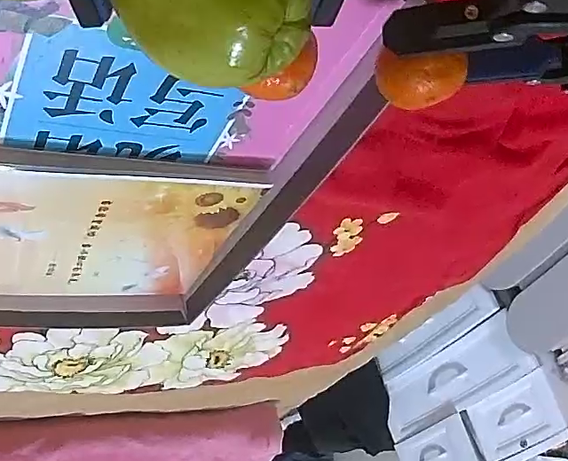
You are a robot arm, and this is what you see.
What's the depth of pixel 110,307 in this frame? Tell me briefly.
It's roughly 38.6 cm from the lens.
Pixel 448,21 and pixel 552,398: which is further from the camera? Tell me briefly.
I'd go with pixel 552,398.
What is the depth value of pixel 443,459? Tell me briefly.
Roughly 147.1 cm from the viewpoint.
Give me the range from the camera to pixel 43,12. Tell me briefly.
Roughly 18.5 cm.
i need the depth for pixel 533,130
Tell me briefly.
I'd estimate 40.7 cm.
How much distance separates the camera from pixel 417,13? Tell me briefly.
18.2 cm or so.
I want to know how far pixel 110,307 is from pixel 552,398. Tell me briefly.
Roughly 127.7 cm in a straight line.
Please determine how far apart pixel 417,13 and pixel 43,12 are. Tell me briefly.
About 14.3 cm, straight-line.
